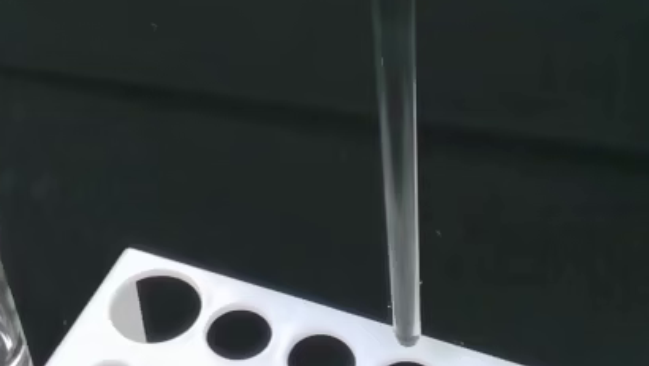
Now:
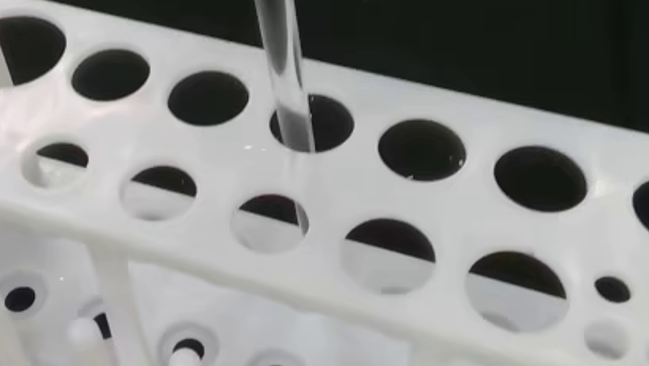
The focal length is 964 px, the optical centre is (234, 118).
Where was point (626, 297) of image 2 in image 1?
out of view
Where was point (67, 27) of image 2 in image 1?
[202, 288]
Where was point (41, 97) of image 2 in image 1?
[183, 353]
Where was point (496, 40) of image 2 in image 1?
[556, 290]
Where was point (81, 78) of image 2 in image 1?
[213, 334]
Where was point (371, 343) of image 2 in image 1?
out of view
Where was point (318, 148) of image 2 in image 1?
out of view
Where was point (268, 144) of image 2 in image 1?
out of view
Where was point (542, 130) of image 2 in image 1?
out of view
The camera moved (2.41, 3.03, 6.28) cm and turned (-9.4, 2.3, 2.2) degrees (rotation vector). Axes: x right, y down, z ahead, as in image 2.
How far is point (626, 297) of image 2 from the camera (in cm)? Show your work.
Same point in image 1: out of view, so can't triangulate
Depth ≈ 21.8 cm
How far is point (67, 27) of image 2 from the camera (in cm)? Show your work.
Same point in image 1: (202, 288)
Lens distortion: small
Corrected for the turn = (202, 288) rotated by (9.4, -2.3, -2.2) degrees = (167, 130)
Disparity in y = 130 − 27 = 103 px
Pixels from centre = 130 − 118 = 12 px
Depth = (focal length × move down − pixels from centre × move ahead) / disparity = (964 × 3.03 − 12 × 6.28) / 103 = (2920.92 − 75.36) / 103 = 2845.56 / 103 = 27.6 cm
